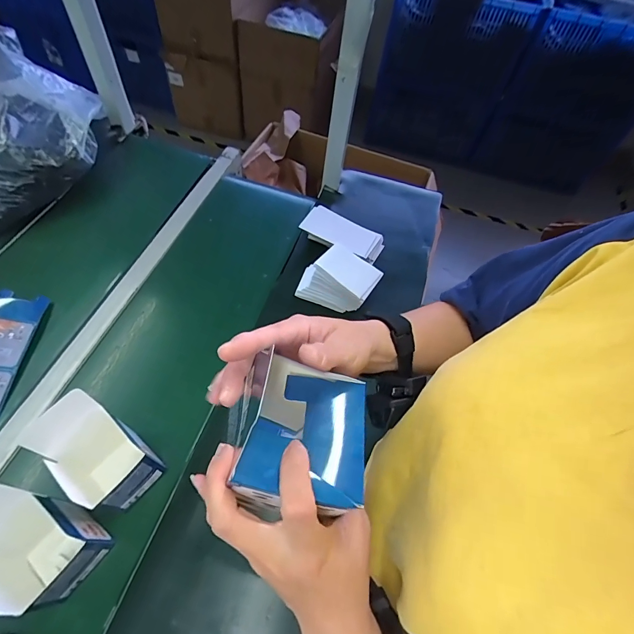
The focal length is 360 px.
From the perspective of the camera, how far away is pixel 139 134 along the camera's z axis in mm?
945

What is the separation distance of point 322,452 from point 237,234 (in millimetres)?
636

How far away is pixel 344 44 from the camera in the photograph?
60.4 cm

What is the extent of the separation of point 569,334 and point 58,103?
0.963 meters

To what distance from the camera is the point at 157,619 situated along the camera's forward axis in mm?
450

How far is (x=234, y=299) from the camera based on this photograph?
2.367 ft

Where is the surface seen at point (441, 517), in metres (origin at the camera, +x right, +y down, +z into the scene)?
(0.076, 0.122, 0.222)

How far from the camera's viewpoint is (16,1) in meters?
1.555

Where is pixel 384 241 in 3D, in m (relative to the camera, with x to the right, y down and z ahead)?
(0.148, -0.167, 0.798)

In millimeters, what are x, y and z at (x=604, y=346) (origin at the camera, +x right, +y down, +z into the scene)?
(161, 17, 207)

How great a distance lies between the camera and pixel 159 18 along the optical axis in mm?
1507

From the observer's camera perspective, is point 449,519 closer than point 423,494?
Yes

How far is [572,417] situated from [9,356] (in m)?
0.753

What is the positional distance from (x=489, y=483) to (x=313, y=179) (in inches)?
47.69

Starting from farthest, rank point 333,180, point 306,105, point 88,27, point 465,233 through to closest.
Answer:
point 465,233 > point 306,105 > point 333,180 > point 88,27

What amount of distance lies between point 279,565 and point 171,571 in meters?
0.374

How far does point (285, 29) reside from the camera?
4.811 ft

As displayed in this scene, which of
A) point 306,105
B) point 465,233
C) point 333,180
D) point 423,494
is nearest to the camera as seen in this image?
point 423,494

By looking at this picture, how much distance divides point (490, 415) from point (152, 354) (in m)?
0.583

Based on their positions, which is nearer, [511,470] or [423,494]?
[511,470]

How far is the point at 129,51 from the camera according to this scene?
167.8cm

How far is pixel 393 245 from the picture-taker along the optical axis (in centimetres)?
80.4

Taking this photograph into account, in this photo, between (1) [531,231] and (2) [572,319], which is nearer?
(2) [572,319]
